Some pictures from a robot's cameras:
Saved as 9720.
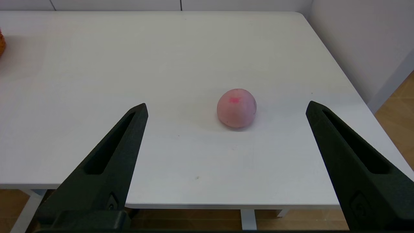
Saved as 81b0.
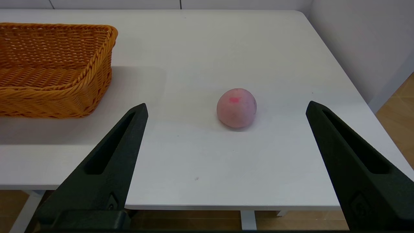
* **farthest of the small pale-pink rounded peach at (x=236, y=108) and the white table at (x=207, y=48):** the white table
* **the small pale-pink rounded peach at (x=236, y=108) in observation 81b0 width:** 5.7 cm
